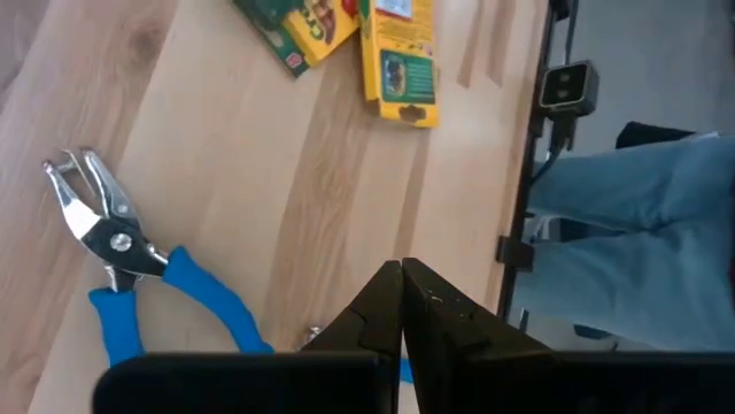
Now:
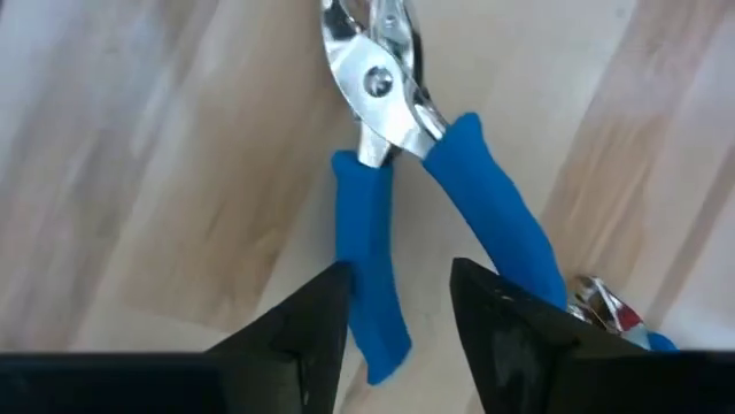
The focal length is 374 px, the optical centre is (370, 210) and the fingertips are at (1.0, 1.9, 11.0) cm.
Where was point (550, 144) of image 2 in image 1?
[261, 240]
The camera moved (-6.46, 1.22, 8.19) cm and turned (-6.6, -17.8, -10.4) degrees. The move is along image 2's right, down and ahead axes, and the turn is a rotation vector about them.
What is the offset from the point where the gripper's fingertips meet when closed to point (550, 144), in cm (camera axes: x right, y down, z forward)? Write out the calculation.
Match in image 1: (261, 240)
Lens distortion: small
Corrected for the turn = (261, 240) rotated by (6.6, 17.8, 10.4) degrees = (380, 187)
Shift in x = 380 - 550 = -170 px
Pixels from centre = 380 - 370 = 10 px
Depth = (focal length × move right - pixels from centre × move ahead) / shift = (374 × (-6.46) - 10 × 8.19) / (-170) = (-2416.04 - 81.9) / (-170) = -2497.94 / (-170) = 14.7 cm
Right of the camera = (x - centre x) × depth / focal length = (550 - 370) × 14.7 / 374 = 7.1 cm
Down from the camera = (y - centre y) × depth / focal length = (144 - 210) × 14.7 / 374 = -2.6 cm
From the fingertips = (right, down, depth) - fingertips = (7.1, -2.6, 14.7) - (1.0, 1.9, 11.0) = (6.1, -4.5, 3.7) cm
Would the fingertips close on that exact spot? no
